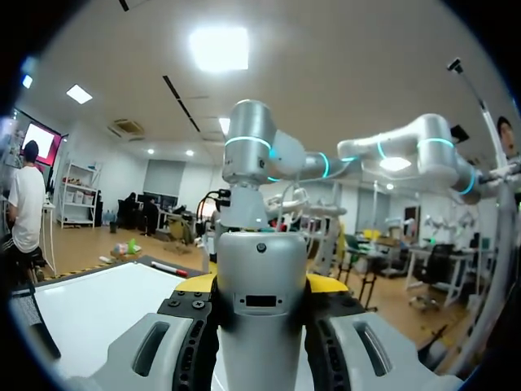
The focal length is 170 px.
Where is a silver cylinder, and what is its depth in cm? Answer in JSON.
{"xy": [252, 130], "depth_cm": 33.2}
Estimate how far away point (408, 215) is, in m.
4.071
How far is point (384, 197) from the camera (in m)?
4.202
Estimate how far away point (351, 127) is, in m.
2.447
